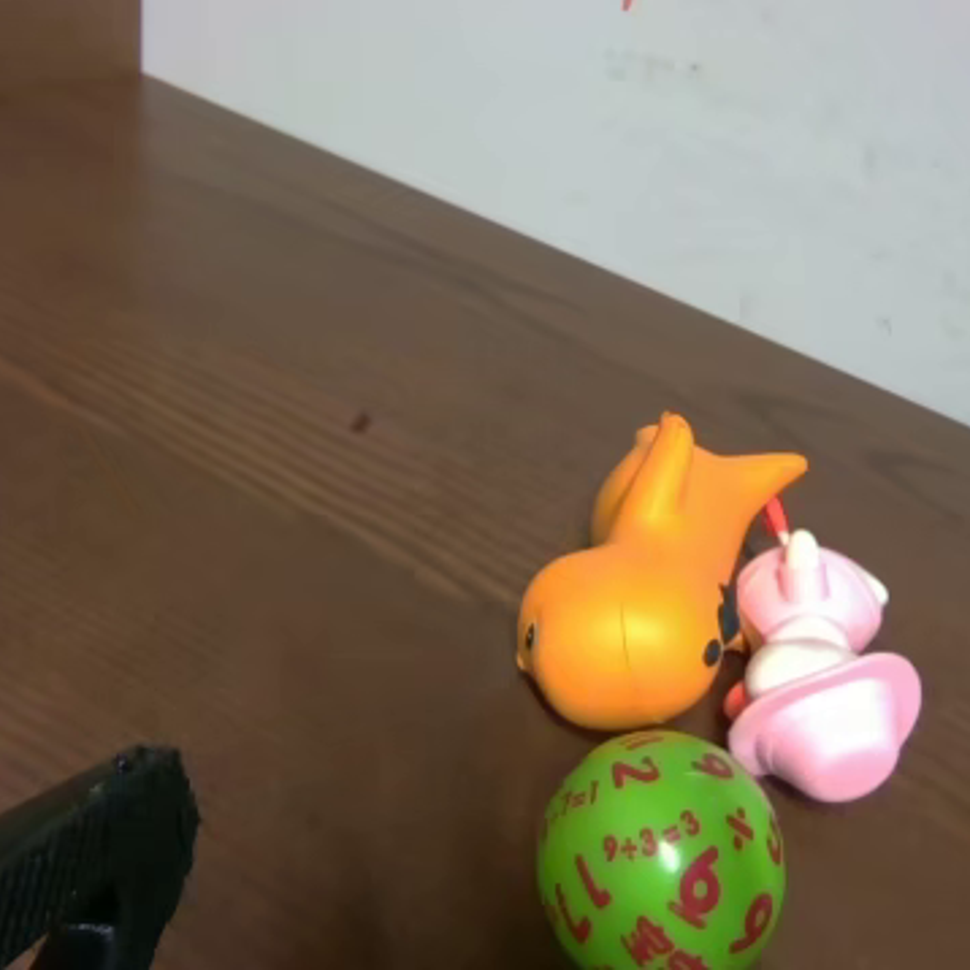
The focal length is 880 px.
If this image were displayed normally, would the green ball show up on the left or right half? right
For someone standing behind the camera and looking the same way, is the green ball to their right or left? right
